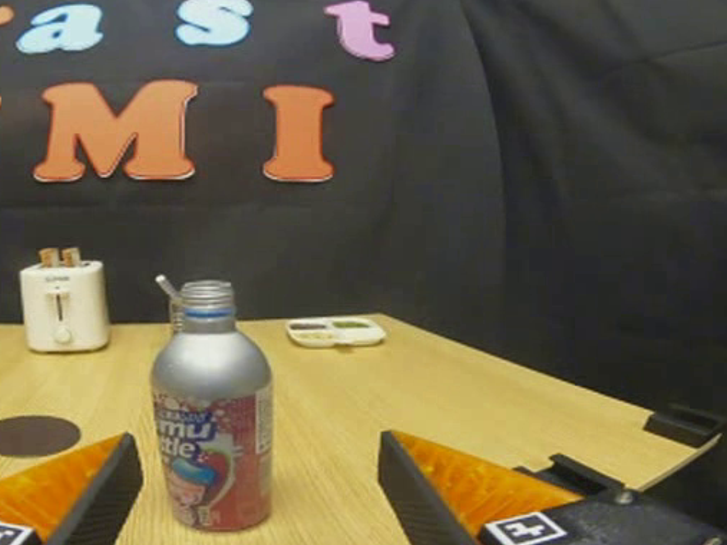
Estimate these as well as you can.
The distance from the dark round coaster near (x=30, y=436) to the silver bottle near (x=214, y=413) is 10.4 inches.
The white toaster near (x=63, y=306) appears at a camera distance of 23.6 inches.
Comparing the dark round coaster near (x=30, y=436) with the flat white tray near (x=334, y=332), the nearer to the camera is the dark round coaster.
